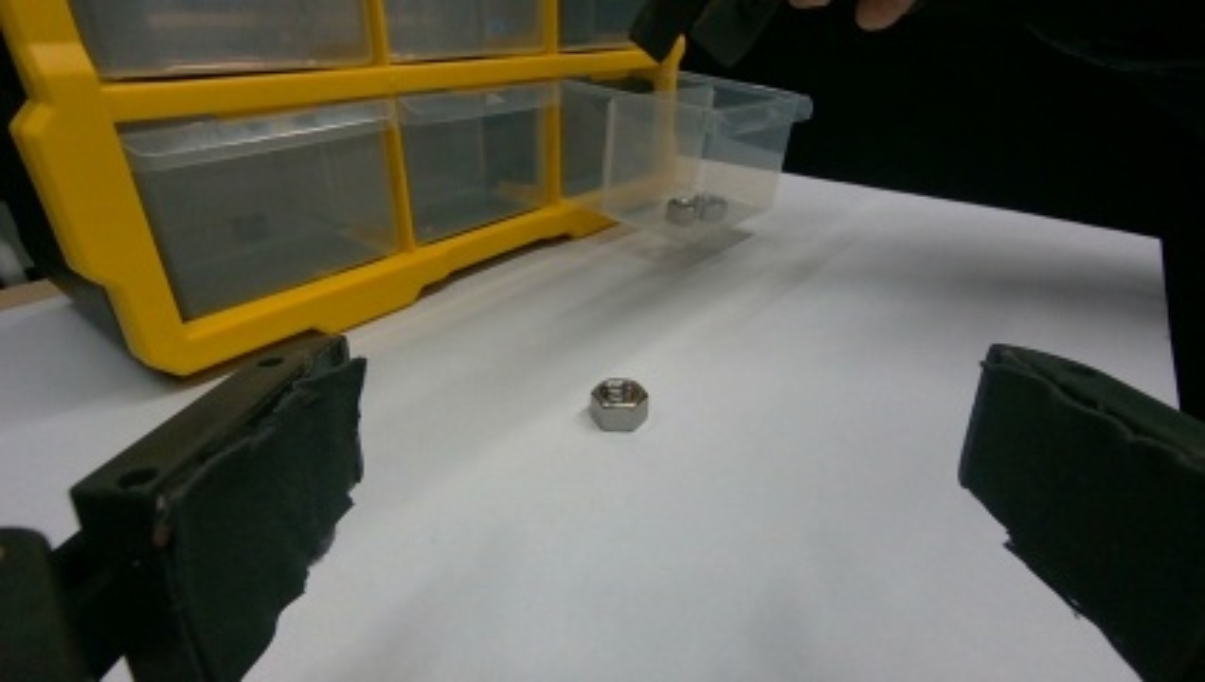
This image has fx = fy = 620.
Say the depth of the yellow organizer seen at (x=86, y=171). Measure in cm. 21
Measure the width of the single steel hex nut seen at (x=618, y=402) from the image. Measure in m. 0.02
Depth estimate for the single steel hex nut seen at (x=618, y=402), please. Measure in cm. 25
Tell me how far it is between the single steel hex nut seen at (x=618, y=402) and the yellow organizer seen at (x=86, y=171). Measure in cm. 21
